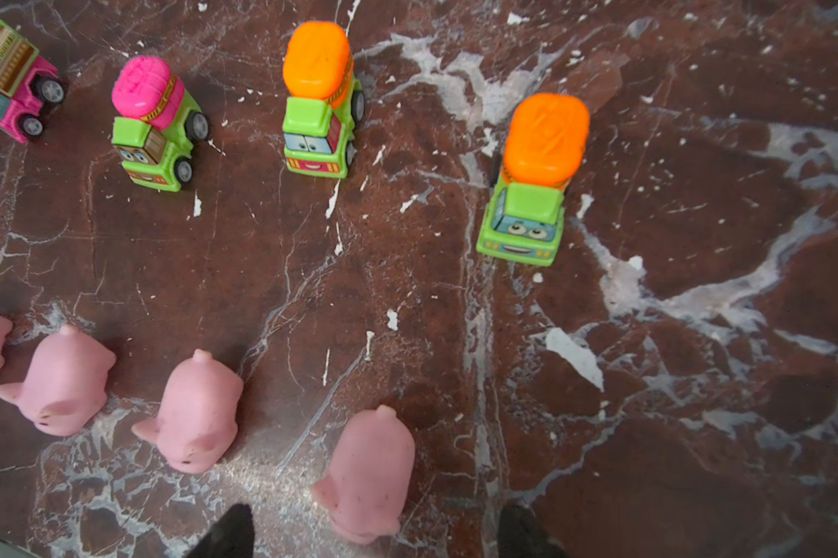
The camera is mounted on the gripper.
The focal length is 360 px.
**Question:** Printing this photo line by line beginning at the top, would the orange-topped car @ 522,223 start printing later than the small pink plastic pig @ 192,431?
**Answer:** no

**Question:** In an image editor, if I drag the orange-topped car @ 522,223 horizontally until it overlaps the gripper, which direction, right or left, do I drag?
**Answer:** left

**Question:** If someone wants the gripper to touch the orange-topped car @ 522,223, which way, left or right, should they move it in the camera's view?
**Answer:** right

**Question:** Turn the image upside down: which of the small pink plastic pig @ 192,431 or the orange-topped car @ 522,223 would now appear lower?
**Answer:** the orange-topped car

